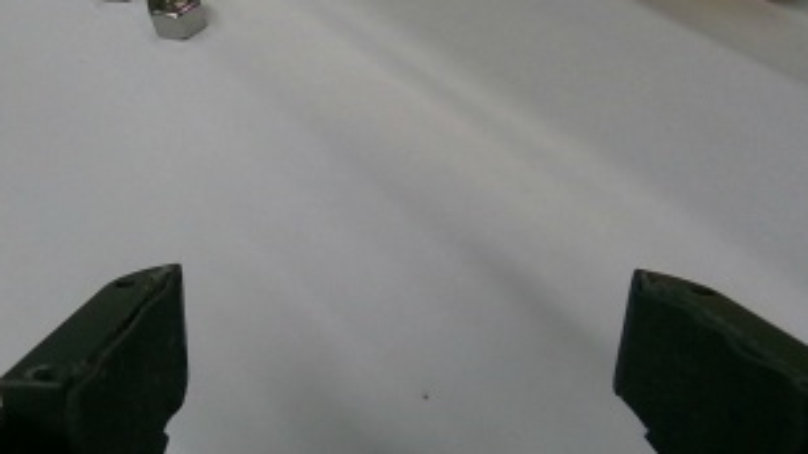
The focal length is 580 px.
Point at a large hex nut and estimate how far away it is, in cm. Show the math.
Pixel: (175, 9)
Endpoints: (151, 11), (202, 11)
Size in the image = 202 - 151 = 51 px
Actual size ~ 2.0 cm
Distance = focal length * actual size / size in the image = 580 * 2.0 / 51 = 22.7 cm
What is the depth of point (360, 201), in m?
0.192
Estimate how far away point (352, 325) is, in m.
0.170
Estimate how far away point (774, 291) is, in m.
0.169
